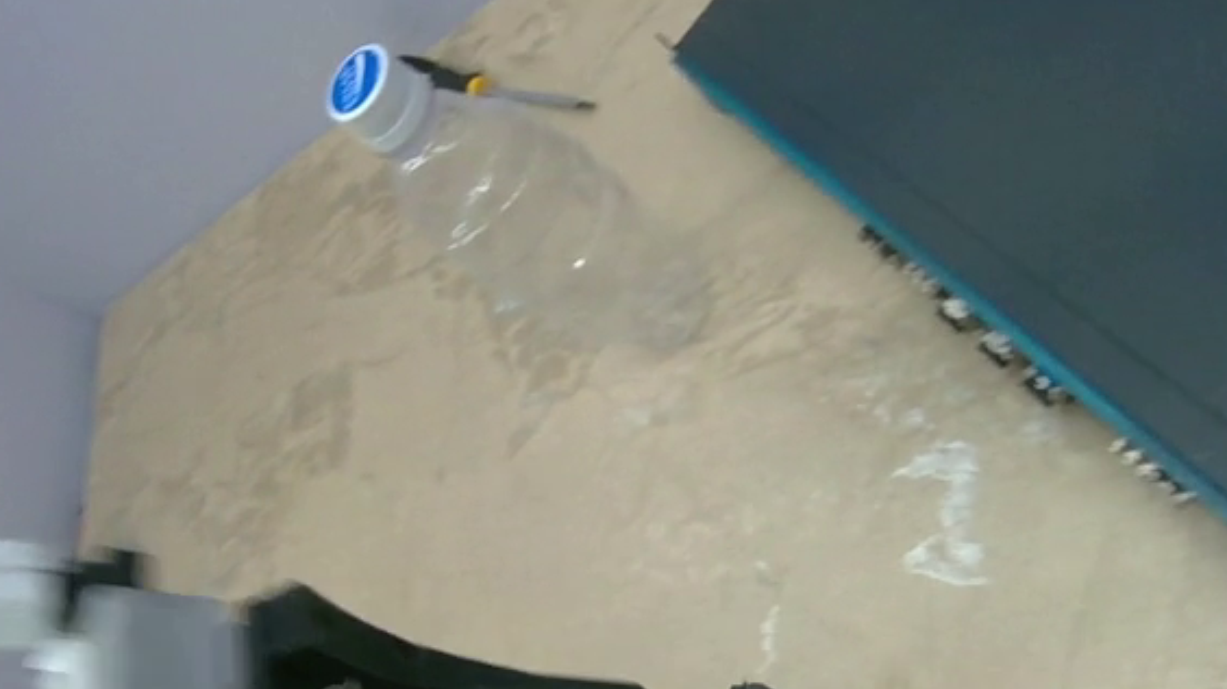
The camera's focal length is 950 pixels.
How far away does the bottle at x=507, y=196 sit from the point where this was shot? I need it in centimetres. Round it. 36 centimetres
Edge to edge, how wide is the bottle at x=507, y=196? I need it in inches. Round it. 3 inches
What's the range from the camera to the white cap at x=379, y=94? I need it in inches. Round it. 13 inches
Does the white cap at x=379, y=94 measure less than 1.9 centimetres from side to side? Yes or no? No
